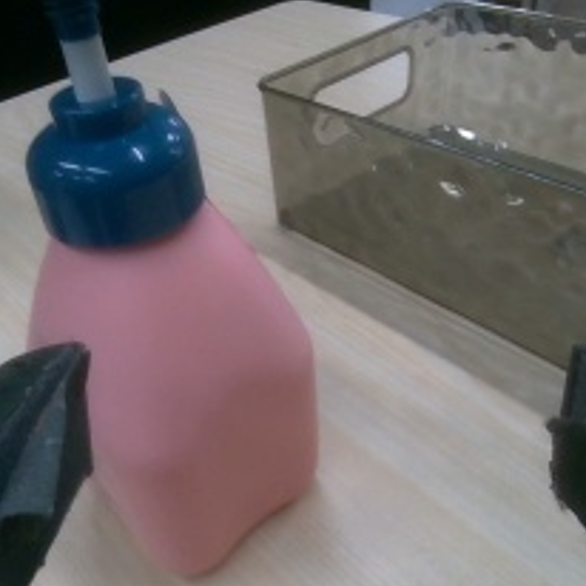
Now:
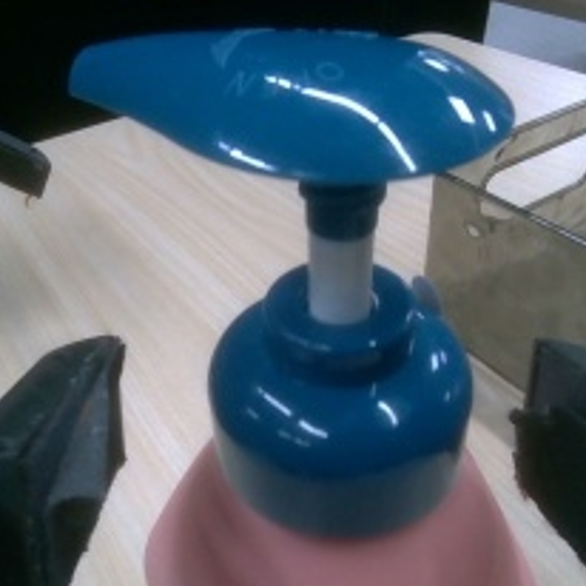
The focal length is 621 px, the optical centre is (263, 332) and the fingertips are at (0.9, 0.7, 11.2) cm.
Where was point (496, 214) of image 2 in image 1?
[325, 120]
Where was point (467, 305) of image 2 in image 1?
[324, 211]
